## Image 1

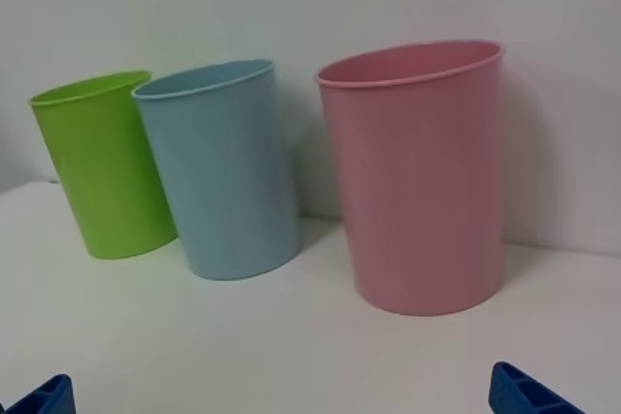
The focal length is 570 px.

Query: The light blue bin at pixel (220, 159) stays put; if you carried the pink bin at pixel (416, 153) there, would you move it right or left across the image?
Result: left
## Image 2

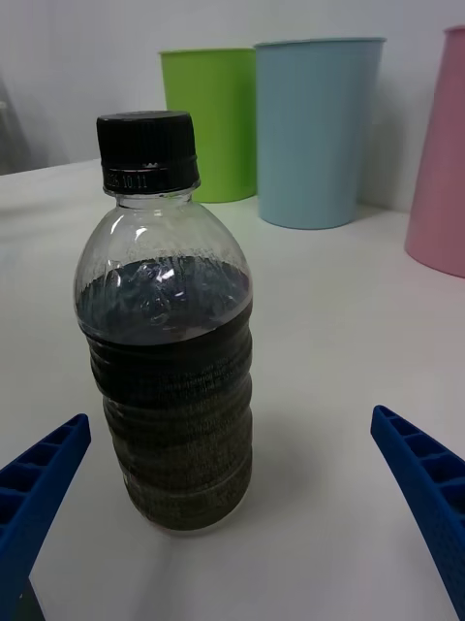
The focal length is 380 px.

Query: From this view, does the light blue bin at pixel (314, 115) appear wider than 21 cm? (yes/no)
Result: no
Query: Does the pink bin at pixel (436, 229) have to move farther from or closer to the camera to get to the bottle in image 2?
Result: closer
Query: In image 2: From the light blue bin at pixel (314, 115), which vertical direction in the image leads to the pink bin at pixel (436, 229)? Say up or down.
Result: down
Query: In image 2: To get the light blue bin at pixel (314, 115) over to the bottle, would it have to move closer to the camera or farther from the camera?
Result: closer
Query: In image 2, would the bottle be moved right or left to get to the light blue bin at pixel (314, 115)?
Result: right
